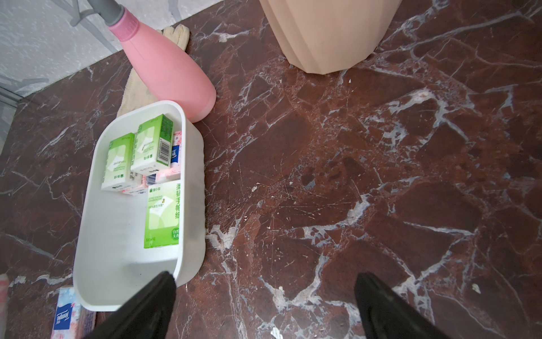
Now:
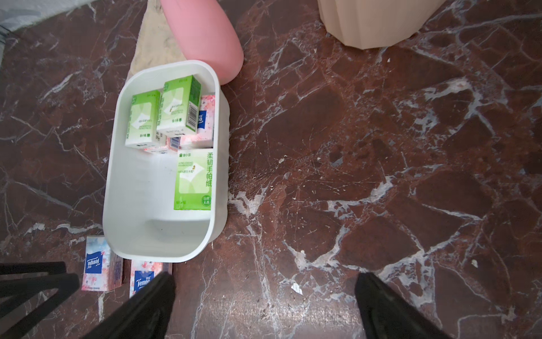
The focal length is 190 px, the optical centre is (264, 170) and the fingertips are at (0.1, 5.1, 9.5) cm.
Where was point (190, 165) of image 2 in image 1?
[160, 199]
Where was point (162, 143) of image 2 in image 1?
[137, 183]
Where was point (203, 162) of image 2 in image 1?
[172, 194]
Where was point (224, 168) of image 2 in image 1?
[197, 201]
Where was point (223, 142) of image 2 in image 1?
[196, 174]
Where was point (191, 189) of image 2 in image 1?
[160, 224]
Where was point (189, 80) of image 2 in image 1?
[159, 119]
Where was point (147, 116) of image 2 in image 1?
[121, 158]
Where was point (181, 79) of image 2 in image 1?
[153, 119]
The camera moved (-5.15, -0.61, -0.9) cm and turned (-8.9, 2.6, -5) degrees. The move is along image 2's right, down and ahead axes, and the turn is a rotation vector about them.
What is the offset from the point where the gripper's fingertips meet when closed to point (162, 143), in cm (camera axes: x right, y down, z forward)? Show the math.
Same point in image 1: (137, 183)
Lens distortion: small
With the camera's turn undone = (137, 183) rotated by (8.9, -2.6, 5) degrees = (124, 141)
Disparity in x = 124 − 162 = -38 px
Pixels from centre = 124 − 264 = -140 px
Depth = (focal length × move right − pixels from centre × move ahead) ÷ disparity = (190 × (-5.15) − (-140) × (-0.9)) ÷ (-38) = (-978.5 − 126) ÷ (-38) = -1104.5 ÷ (-38) = 29.1 cm
Right of the camera ≈ -15.7 cm
Down from the camera ≈ -3.8 cm
Offset = (right, down, depth) − fingertips = (-15.7, -3.8, 29.1) − (0.1, 5.1, 9.5) = (-15.8, -8.9, 19.6) cm
Between the fingers? no
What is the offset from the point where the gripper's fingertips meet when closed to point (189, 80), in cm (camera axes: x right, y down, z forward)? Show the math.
Same point in image 1: (159, 119)
Lens distortion: small
With the camera's turn undone = (159, 119) rotated by (8.9, -2.6, 5) degrees = (147, 73)
Disparity in x = 147 − 189 = -42 px
Pixels from centre = 147 − 264 = -117 px
Depth = (focal length × move right − pixels from centre × move ahead) ÷ disparity = (190 × (-5.15) − (-117) × (-0.9)) ÷ (-42) = (-978.5 − 105.3) ÷ (-42) = -1083.8 ÷ (-42) = 25.8 cm
Right of the camera ≈ -10.2 cm
Down from the camera ≈ -11.3 cm
Offset = (right, down, depth) − fingertips = (-10.2, -11.3, 25.8) − (0.1, 5.1, 9.5) = (-10.3, -16.4, 16.3) cm
Between the fingers? no
